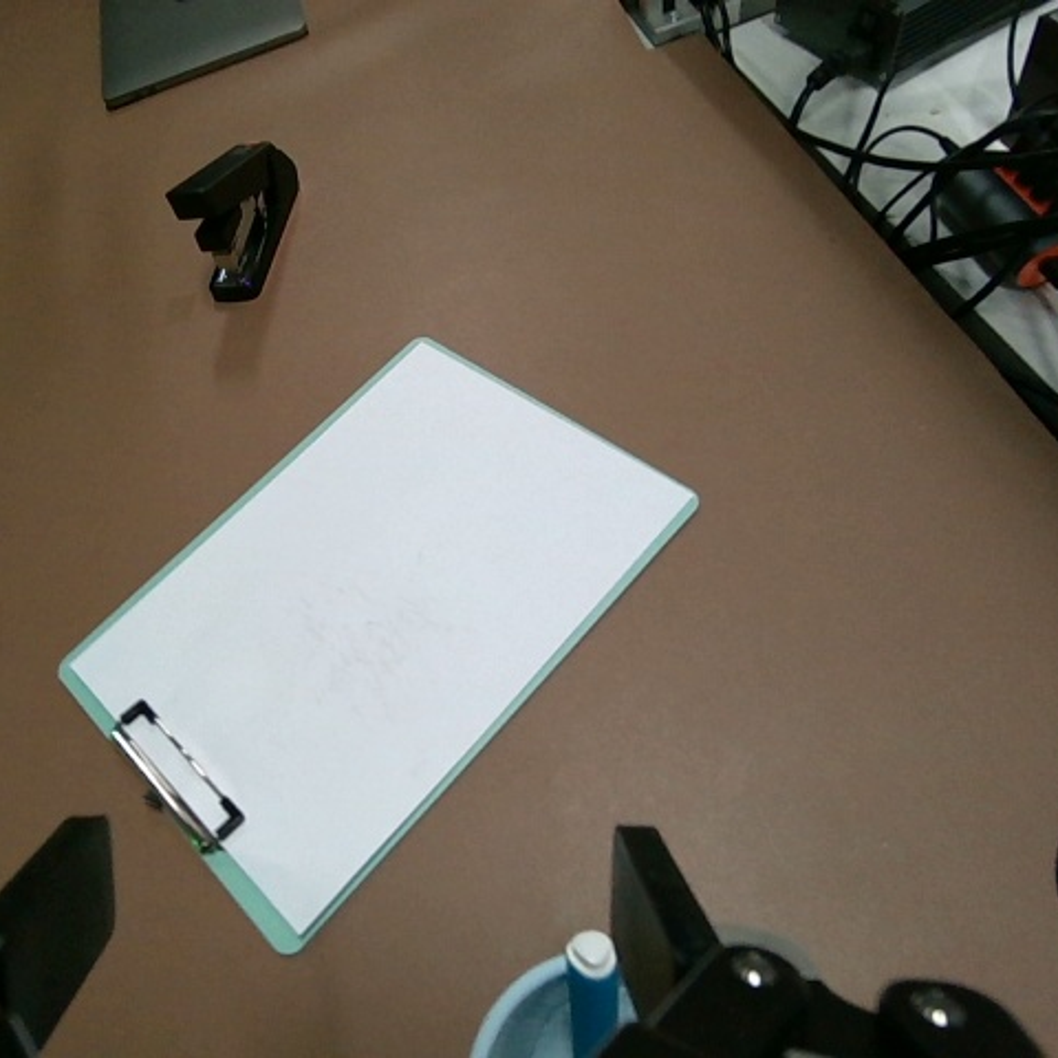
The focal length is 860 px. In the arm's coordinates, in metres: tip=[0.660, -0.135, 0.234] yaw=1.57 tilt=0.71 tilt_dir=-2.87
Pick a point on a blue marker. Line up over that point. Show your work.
Blue marker: at (589, 957)
Where the gripper would land: (528, 961)
Gap right in the image ≈ 0.033 m
Gap up in the image ≈ -0.011 m
Image right, in the arm's axes = (cos(yaw), sin(yaw)) = (cos(1.57), sin(1.57)) = (0.001, 1.000)
Image up, in the arm's axes = (-sin(yaw), cos(yaw)) = (-1.000, 0.001)
Move = gap right × image right + gap up × image up = 0.033 × (0.001, 1.000) + (-0.011) × (-1.000, 0.001) = (0.011, 0.033) m
New position = tip + move = (0.660, -0.135) + (0.011, 0.033) = (0.671, -0.102) m
Length of the move = √(0.011² + 0.033²) = 0.035 m
Lined up to begin with (within 0.02 m)? 0.035 ≥ 0.02, so no
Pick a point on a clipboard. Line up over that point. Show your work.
Clipboard: at (316, 666)
Where the gripper would land: (528, 961)
Gap right in the image ≈ -0.100 m
Gap up in the image ≈ 0.145 m
Image right, in the arm's axes = (cos(yaw), sin(yaw)) = (cos(1.57), sin(1.57)) = (0.001, 1.000)
Image up, in the arm's axes = (-sin(yaw), cos(yaw)) = (-1.000, 0.001)
Move = gap right × image right + gap up × image up = -0.100 × (0.001, 1.000) + 0.145 × (-1.000, 0.001) = (-0.145, -0.100) m
New position = tip + move = (0.660, -0.135) + (-0.145, -0.100) = (0.515, -0.235) m
Length of the move = √((-0.145)² + (-0.100)²) = 0.176 m
Lined up to begin with (within 0.02 m)? 0.176 ≥ 0.02, so no
